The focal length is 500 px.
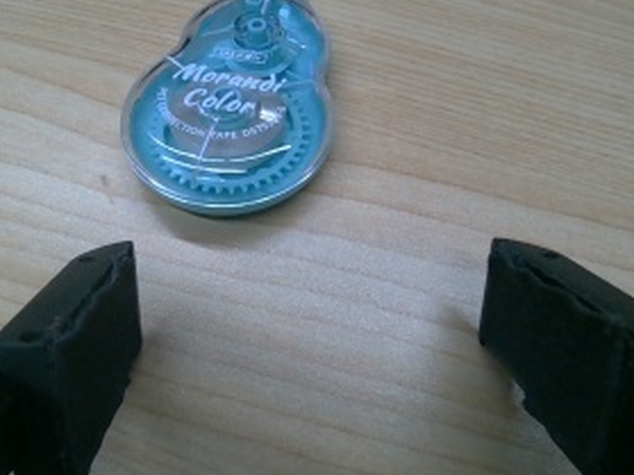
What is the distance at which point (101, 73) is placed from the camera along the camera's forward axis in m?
0.140

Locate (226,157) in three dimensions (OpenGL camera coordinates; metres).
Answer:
(-0.021, 0.019, -0.113)

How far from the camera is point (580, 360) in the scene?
7.1cm

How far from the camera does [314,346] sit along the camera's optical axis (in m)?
0.106

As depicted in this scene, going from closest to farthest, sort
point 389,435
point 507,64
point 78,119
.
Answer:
point 389,435 < point 78,119 < point 507,64

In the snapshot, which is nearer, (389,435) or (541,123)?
(389,435)

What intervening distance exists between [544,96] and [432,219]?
0.057 metres

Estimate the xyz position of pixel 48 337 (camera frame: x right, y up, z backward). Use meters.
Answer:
(-0.033, -0.012, -0.057)

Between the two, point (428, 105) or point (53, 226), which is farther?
point (428, 105)

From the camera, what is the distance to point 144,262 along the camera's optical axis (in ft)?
0.368

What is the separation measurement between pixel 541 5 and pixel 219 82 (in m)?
0.117

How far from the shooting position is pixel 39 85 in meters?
0.137

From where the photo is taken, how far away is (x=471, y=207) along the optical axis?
0.127 m

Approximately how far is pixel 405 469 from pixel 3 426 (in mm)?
71

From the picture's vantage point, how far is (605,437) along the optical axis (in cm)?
6.7

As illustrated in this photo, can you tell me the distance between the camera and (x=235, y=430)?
0.316 feet

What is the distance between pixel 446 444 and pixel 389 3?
13.5 centimetres

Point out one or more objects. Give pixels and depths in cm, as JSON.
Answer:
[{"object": "small teal correction-tape dispenser", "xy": [232, 117], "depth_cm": 11.5}]
